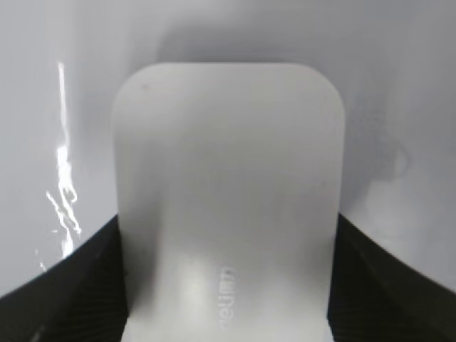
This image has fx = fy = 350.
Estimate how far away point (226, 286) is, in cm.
10.4
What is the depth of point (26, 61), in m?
0.14
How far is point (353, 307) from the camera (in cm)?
8.6
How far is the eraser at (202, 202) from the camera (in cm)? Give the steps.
Real size ~ 6.2 cm
Opposite edges: (118, 202), (338, 202)
Size in pixels = 338 - 118 = 220 px
Depth = focal length * real size / size in pixels = 350 * 6.2 / 220 = 9.9 cm
